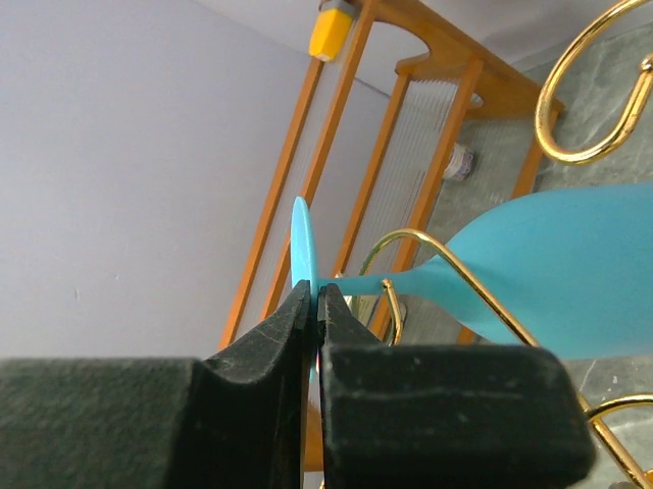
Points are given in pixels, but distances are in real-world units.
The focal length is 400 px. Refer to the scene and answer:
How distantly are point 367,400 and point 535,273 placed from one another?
0.143 m

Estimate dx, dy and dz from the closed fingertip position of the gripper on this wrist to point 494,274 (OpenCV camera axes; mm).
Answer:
(67, -4, 10)

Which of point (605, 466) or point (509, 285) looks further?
point (605, 466)

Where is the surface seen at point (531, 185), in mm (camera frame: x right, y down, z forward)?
(241, -68, 488)

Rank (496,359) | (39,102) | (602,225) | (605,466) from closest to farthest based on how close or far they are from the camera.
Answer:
(496,359), (602,225), (605,466), (39,102)

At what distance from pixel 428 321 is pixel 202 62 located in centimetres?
51.6

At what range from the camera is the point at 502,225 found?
0.168 meters

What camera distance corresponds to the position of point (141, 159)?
565 millimetres

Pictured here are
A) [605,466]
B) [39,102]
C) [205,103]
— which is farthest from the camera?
[205,103]

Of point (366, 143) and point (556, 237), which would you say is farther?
point (366, 143)

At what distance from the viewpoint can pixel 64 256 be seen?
526 millimetres

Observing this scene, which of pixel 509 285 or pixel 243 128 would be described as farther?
pixel 243 128

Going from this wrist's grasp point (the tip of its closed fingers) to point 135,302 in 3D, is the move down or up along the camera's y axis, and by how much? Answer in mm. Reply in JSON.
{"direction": "down", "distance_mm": 69}

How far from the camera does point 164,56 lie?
1.883 feet

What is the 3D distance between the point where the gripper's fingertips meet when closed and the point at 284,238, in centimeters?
27.7

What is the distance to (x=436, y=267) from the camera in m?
0.175

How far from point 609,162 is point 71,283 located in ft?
2.203

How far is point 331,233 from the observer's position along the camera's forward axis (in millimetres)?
722

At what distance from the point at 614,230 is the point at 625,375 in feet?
0.983

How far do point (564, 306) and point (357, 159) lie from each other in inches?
24.43

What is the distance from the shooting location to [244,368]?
0.075 m

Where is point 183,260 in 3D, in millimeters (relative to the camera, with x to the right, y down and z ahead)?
(-225, 28, 597)

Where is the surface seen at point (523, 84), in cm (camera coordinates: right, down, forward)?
(21.1, -17.5, 44.2)

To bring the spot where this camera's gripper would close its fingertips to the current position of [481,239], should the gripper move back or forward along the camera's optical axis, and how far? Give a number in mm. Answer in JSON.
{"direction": "forward", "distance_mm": 20}

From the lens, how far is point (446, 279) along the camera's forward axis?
17.1 cm

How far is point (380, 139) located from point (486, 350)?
1.713 ft

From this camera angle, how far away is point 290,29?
622 mm
